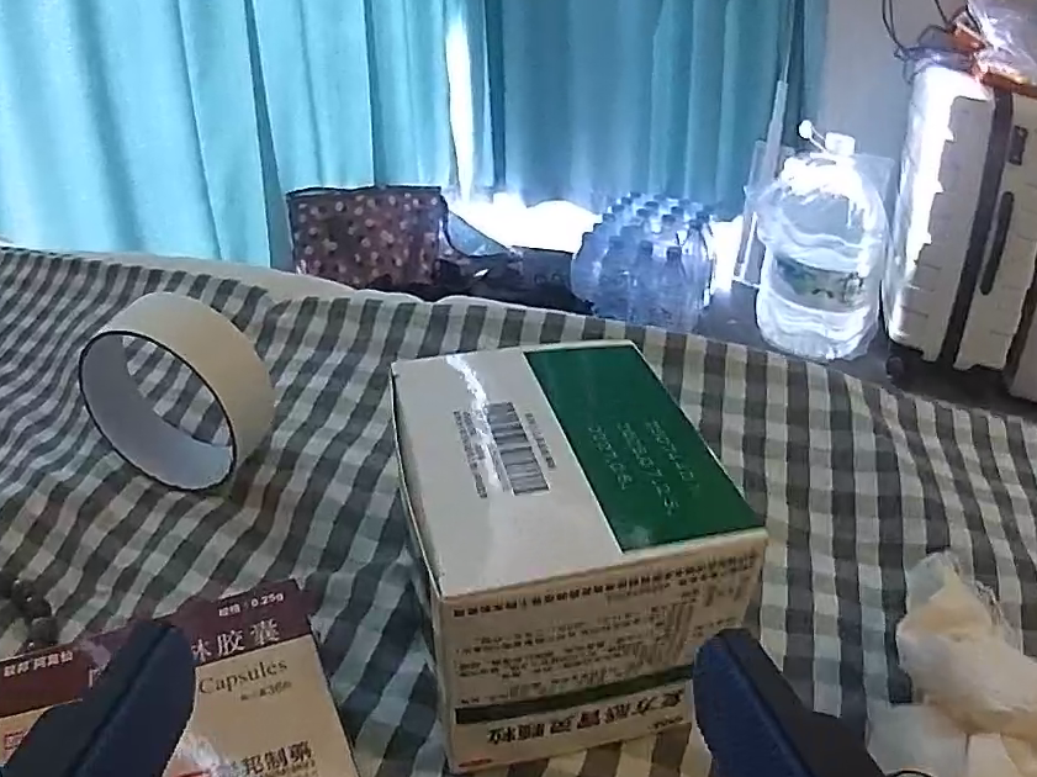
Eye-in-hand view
<question>Imagine someone sliding the green-and-white box at <587, 543> over to the white tape roll. Right or left, in the image?</question>
<answer>left</answer>
<question>If the robot picked up the green-and-white box at <587, 543> and carried it to the white tape roll, would that object end up farther from the camera or closer to it than where it started?</question>
<answer>farther</answer>
<question>If the robot picked up the white tape roll, which way would it have to carry it in the image to reach the green-and-white box at <587, 543>, down or up?</question>
<answer>down</answer>
